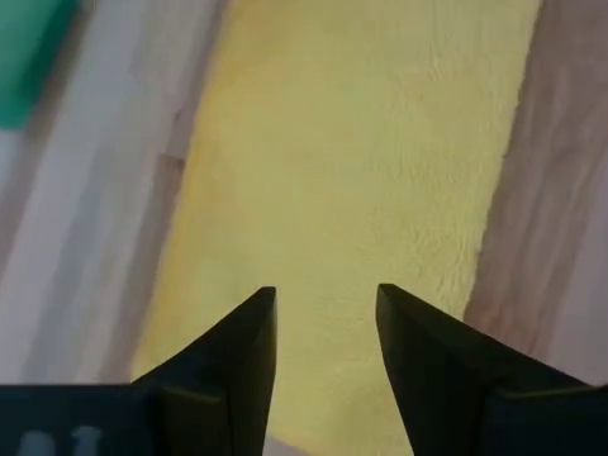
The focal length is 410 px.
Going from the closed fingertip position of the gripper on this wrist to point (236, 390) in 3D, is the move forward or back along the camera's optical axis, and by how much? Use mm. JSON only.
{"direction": "back", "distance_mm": 50}

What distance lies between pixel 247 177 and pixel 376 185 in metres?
0.068

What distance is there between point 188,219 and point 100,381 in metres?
0.106

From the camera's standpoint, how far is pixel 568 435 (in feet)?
0.143

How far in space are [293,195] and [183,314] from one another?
3.43 inches

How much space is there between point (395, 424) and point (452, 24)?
0.611 ft

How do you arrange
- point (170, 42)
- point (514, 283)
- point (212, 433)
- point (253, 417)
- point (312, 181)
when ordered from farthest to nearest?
point (170, 42)
point (312, 181)
point (514, 283)
point (253, 417)
point (212, 433)

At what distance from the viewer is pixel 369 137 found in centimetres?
20.2

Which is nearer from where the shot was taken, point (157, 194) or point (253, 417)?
point (253, 417)

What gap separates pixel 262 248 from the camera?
0.210 meters

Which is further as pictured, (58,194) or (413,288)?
(58,194)

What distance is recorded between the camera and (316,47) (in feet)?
0.713

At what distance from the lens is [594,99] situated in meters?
0.176

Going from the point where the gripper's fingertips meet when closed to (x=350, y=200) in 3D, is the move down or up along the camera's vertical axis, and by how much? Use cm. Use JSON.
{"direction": "up", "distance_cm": 3.3}

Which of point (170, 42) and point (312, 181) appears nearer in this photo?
point (312, 181)

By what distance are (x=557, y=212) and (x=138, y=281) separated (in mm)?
210

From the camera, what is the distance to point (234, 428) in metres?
0.060

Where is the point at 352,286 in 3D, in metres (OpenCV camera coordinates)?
(0.023, 0.028, 0.194)

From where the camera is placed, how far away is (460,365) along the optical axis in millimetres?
64

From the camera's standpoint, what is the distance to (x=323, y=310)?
0.643 ft

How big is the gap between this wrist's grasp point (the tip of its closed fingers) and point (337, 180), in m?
0.104

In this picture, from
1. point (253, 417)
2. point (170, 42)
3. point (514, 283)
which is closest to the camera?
point (253, 417)

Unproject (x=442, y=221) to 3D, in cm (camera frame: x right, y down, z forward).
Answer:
(6.2, -0.3, 18.6)

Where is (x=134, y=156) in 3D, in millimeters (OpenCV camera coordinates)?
(-102, -43, 243)

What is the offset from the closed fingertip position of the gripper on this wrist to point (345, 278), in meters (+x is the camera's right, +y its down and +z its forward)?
(0.014, 0.003, 0.086)

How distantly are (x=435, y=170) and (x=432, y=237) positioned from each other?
3.1 cm

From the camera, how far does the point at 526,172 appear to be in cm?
17.9
